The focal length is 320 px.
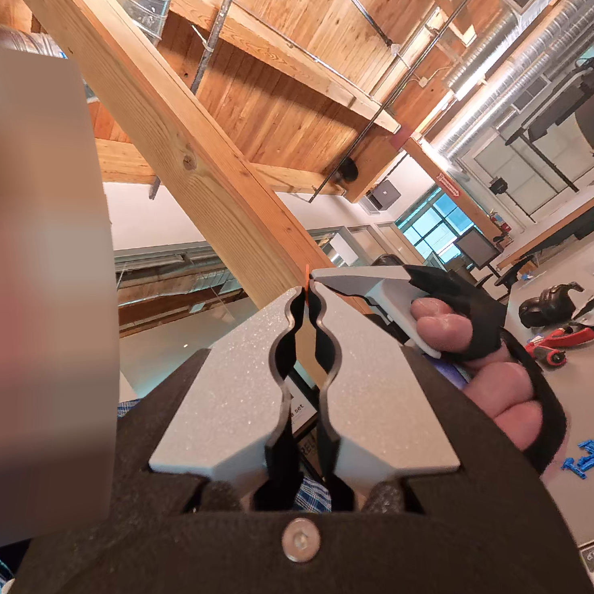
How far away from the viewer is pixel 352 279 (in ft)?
0.56

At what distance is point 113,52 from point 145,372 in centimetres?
183.0

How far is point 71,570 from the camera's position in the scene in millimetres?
48

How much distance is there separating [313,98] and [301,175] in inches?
43.63

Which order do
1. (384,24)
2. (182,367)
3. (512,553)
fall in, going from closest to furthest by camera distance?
(512,553) → (182,367) → (384,24)

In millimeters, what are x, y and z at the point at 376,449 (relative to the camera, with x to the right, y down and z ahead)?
(17, 32, 65)

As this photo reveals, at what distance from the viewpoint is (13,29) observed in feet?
4.46

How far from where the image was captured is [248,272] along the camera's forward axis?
0.85 metres

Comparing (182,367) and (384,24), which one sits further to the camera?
(384,24)

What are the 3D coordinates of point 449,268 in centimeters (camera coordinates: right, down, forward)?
(225.8, -40.5, 477.5)

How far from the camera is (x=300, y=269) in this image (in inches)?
30.41

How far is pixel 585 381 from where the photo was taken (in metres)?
0.48

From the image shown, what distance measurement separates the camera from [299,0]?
9.179 feet

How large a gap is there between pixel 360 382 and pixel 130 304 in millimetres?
4007

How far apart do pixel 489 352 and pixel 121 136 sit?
321.9 centimetres

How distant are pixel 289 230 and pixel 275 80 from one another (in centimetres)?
309.8

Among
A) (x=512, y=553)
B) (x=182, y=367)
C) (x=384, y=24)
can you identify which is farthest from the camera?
(x=384, y=24)

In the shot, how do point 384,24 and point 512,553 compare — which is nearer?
point 512,553

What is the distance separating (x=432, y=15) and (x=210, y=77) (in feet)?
9.33

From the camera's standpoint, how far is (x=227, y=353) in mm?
92

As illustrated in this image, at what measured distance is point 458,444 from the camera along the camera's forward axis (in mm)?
65

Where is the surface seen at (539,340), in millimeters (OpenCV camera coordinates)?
(541, 100, 706)
